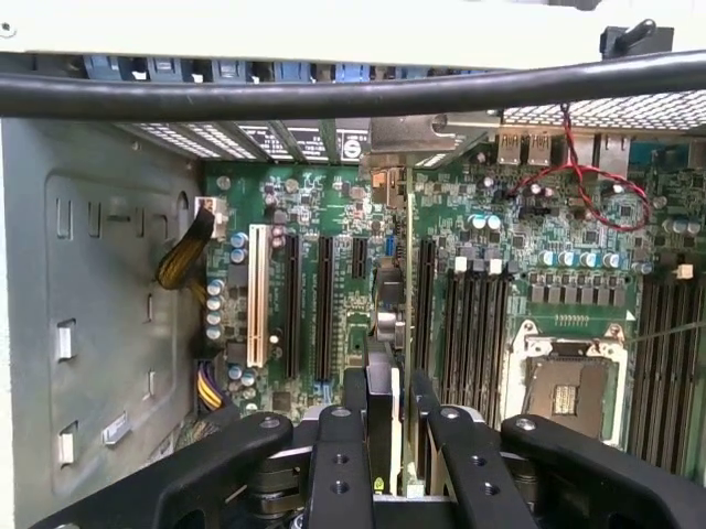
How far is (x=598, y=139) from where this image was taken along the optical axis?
0.237 meters

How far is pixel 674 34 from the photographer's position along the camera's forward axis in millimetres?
115

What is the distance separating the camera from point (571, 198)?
0.266 meters

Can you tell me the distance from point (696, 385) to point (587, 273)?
10.4 cm

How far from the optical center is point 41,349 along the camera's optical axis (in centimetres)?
13.9

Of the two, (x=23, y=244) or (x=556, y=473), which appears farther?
(x=23, y=244)

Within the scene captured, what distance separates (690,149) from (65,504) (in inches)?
13.42

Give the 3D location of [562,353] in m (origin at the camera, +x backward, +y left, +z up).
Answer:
(-0.273, -0.133, -0.053)

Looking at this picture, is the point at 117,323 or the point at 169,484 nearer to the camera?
the point at 169,484

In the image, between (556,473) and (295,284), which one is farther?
(295,284)

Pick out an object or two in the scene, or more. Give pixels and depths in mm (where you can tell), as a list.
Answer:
- black cable [332, 93]
- gpu [383, 320]
- empty CPU socket [565, 386]: 275 mm

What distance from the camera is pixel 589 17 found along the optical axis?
0.372ft

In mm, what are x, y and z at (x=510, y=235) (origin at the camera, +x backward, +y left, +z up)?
(-269, -98, 21)

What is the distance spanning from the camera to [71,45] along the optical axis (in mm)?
112

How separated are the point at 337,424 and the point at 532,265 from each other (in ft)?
0.673

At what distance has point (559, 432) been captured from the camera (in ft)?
0.333

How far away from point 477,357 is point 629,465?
18.9cm

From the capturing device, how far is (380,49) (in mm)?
113
